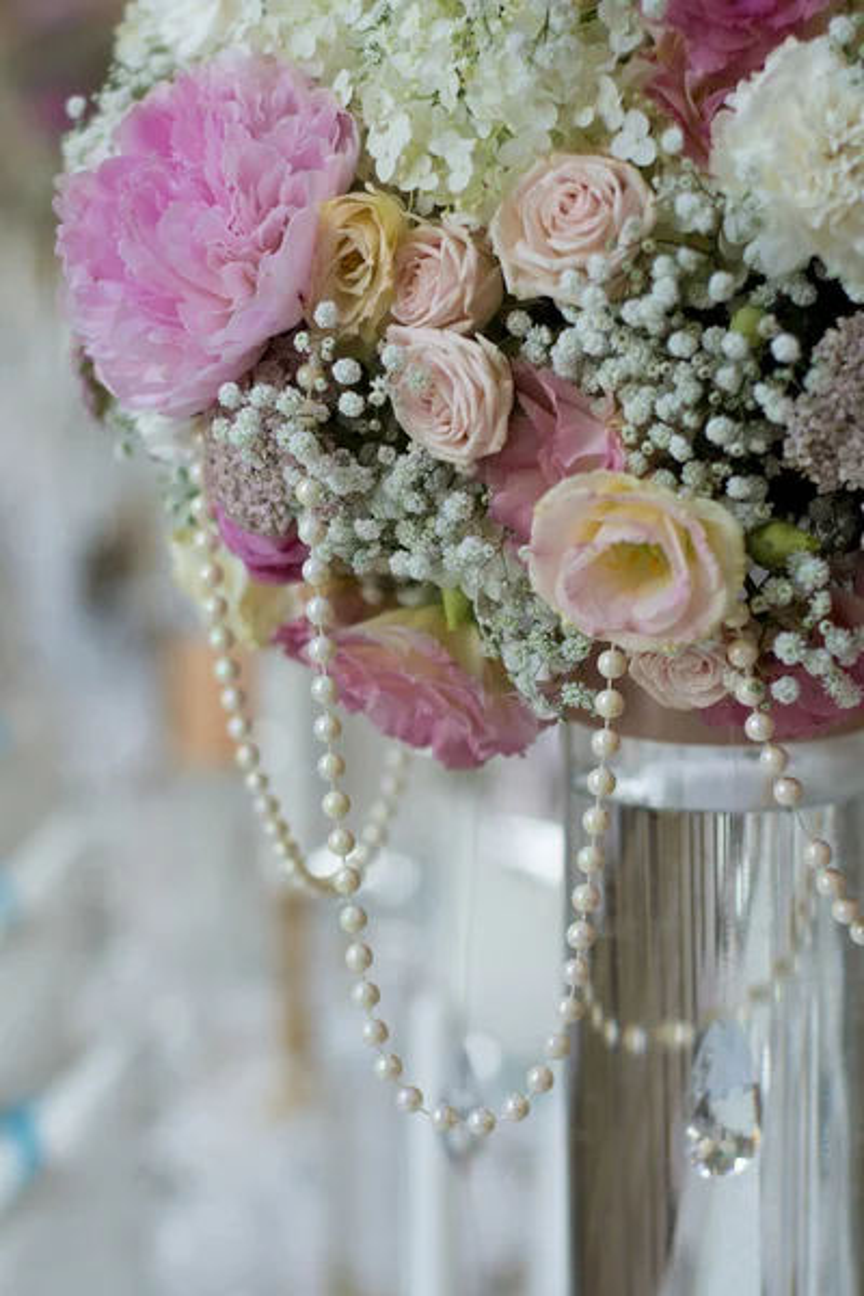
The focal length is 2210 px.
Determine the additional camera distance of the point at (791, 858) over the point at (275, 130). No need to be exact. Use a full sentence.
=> The depth gap between the point at (275, 130) and the farther point at (791, 858) is 101 mm.
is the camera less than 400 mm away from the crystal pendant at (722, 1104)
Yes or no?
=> No.
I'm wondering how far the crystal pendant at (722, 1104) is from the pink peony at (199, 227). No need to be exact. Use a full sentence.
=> The actual distance between the pink peony at (199, 227) and the crystal pendant at (722, 1104) is close to 360 mm.
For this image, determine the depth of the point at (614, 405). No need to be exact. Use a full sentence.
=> In camera coordinates, the point at (614, 405) has a depth of 657 mm.
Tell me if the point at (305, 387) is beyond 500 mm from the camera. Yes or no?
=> Yes.
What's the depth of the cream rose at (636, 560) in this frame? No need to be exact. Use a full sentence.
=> Looking through the camera, the cream rose at (636, 560) is about 650 mm away.
